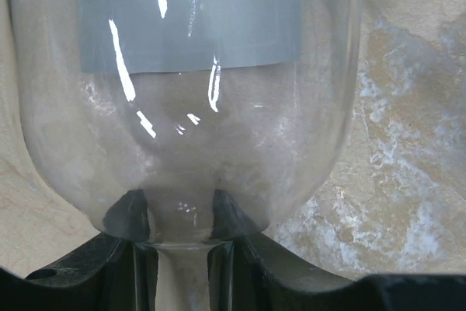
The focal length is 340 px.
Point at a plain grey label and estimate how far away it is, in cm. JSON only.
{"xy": [186, 24], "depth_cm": 13.7}
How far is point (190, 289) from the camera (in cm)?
16.1
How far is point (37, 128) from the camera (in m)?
0.157
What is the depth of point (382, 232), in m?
0.146
